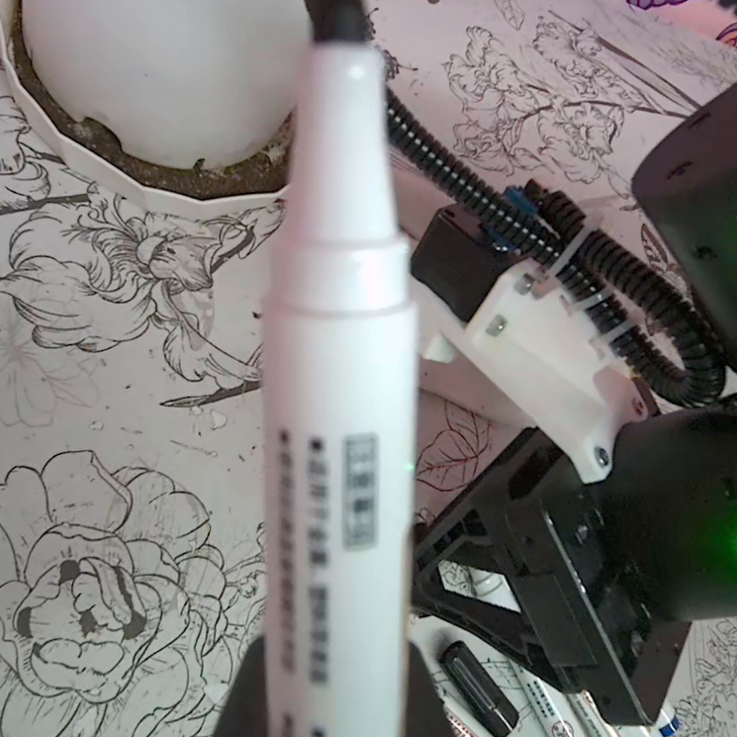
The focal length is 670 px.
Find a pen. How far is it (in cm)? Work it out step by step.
Position in the image: (338, 310)
Endpoints: (265, 434), (414, 434)
Span in the image = 414 - 265 = 149 px
Actual span ≈ 1.3 cm
Distance = focal length * actual span / span in the image = 670 * 1.3 / 149 = 5.8 cm
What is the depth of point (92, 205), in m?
0.291
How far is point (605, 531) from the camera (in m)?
0.200
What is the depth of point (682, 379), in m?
0.193
